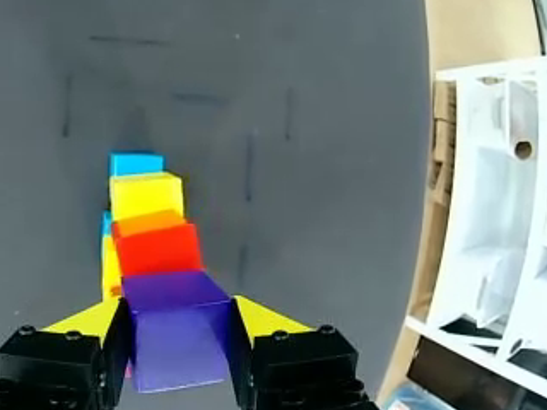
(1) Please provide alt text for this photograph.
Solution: A robotic gripper holds a purple block beside a row of brightly coloured blocks.
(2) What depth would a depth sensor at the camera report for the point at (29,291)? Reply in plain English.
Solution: Somewhere near 19.9cm.
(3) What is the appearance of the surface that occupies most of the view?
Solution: A dark grey, smooth surface with faint dark marks
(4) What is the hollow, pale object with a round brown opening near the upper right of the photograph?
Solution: It appears to be a tube or roll with a brown, cardboard-like core.
